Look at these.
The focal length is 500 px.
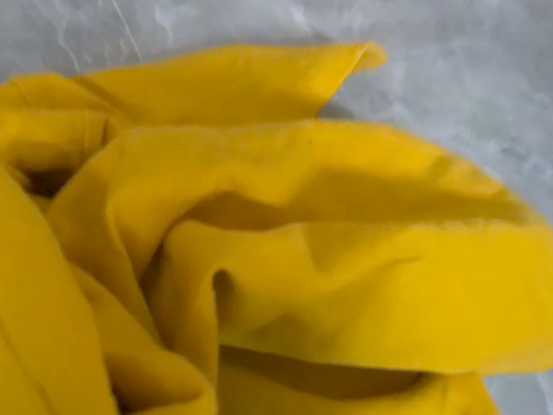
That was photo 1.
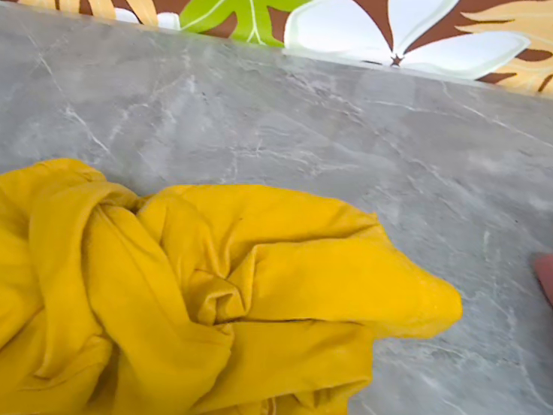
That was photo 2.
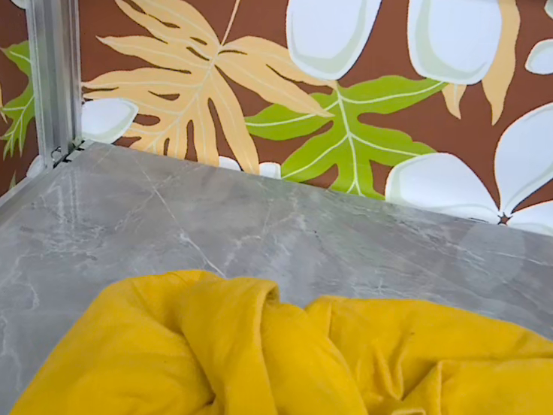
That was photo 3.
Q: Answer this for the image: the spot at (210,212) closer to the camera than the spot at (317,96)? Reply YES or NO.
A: YES
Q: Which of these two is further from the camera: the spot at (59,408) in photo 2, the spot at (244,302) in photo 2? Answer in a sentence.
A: The spot at (244,302) in photo 2, it's more distant.
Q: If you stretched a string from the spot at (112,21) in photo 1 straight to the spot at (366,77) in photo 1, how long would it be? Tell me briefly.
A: Estimated: 13.4 centimeters.
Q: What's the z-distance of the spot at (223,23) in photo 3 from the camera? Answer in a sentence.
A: It's 49.3 centimeters away.
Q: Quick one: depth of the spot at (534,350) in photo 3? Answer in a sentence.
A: Its depth is about 24.2 centimeters.
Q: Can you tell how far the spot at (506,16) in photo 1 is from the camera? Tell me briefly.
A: Somewhere near 33.2 centimeters.
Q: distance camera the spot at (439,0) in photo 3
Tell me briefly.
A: Close to 46.2 centimeters.
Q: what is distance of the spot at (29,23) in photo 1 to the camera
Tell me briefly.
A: 22.3 centimeters from the camera.
